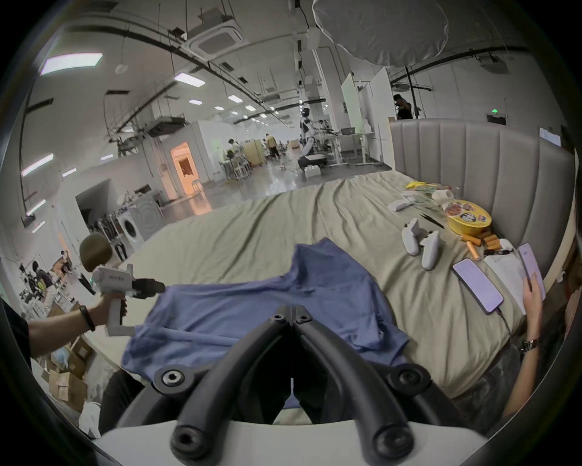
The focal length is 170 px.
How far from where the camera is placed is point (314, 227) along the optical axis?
619 millimetres

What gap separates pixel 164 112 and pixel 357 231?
27.274 ft

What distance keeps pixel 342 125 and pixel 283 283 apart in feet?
18.93

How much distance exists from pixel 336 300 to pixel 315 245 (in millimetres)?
211

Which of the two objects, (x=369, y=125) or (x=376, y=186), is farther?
(x=369, y=125)

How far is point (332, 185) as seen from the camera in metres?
1.00

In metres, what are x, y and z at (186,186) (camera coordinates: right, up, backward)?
(-4.588, 2.065, -6.479)

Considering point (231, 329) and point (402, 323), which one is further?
point (231, 329)

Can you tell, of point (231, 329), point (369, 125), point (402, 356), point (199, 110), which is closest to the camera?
point (402, 356)

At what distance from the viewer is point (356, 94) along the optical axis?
8.985ft

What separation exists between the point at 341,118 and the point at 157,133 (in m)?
6.84

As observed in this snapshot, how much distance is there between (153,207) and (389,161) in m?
4.20

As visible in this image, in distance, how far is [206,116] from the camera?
566.0cm

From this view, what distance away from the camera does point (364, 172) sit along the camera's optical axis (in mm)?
2908

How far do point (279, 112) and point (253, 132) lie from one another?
1.38 m

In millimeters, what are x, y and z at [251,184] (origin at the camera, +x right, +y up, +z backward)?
(-1070, 1335, -4470)

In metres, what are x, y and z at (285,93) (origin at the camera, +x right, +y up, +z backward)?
(-0.221, 5.973, -5.773)

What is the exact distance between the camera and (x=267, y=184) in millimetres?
3894

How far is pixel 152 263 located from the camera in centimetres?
69.4

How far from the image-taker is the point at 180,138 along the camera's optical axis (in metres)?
5.59

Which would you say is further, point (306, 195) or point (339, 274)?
point (306, 195)

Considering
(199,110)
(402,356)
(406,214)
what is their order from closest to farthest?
(402,356)
(406,214)
(199,110)

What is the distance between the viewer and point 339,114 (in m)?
4.50
